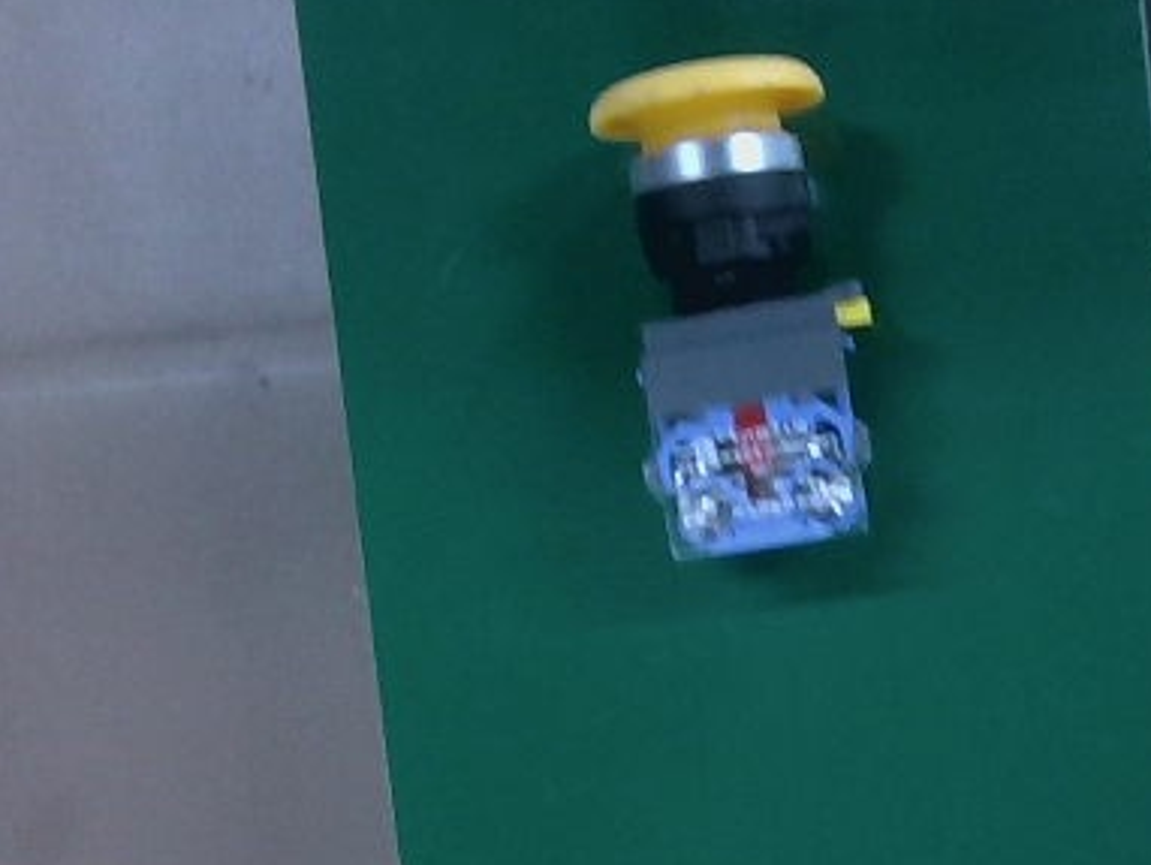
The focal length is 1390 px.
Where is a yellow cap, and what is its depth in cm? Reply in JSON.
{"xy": [730, 91], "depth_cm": 22.3}
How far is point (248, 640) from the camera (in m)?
0.33
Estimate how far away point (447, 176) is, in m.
0.25
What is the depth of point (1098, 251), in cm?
23.9
